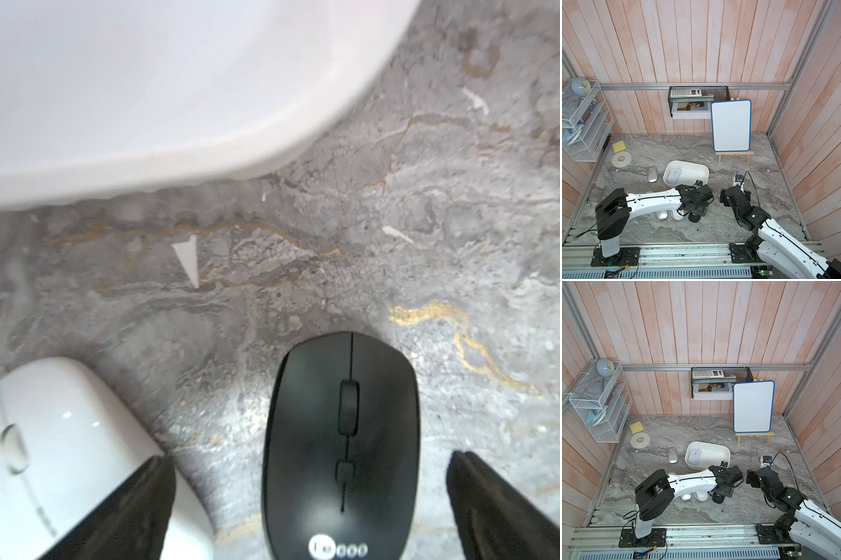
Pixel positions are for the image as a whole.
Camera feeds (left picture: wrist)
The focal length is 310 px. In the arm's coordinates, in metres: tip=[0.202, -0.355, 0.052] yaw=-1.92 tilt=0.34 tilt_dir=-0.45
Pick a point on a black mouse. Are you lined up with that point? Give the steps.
Black mouse: at (342, 435)
Going straight down, the gripper lands at: (309, 430)
Offset right in the image ≈ 0.012 m
Offset up in the image ≈ -0.002 m
Image right, in the arm's axes = (cos(yaw), sin(yaw)) = (cos(-1.92), sin(-1.92)) = (-0.342, -0.940)
Image up, in the arm's axes = (-sin(yaw), cos(yaw)) = (0.940, -0.342)
Move = offset right × image right + offset up × image up = 0.012 × (-0.342, -0.940) + (-0.002) × (0.940, -0.342) = (-0.006, -0.011) m
New position = tip + move = (0.202, -0.355) + (-0.006, -0.011) = (0.196, -0.366) m
Length of the move = √((-0.006)² + (-0.011)²) = 0.013 m
Lined up (within 0.02 m)? 0.013 < 0.02, so yes
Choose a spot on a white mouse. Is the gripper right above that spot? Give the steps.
White mouse: at (55, 446)
Going straight down, the gripper lands at: (309, 430)
Offset right in the image ≈ -0.092 m
Offset up in the image ≈ -0.007 m
Image right, in the arm's axes = (cos(yaw), sin(yaw)) = (cos(-1.92), sin(-1.92)) = (-0.342, -0.940)
Image up, in the arm's axes = (-sin(yaw), cos(yaw)) = (0.940, -0.342)
Move = offset right × image right + offset up × image up = -0.092 × (-0.342, -0.940) + (-0.007) × (0.940, -0.342) = (0.025, 0.089) m
New position = tip + move = (0.202, -0.355) + (0.025, 0.089) = (0.227, -0.266) m
Length of the move = √(0.025² + 0.089²) = 0.092 m
Lined up (within 0.02 m)? 0.092 ≥ 0.02, so no
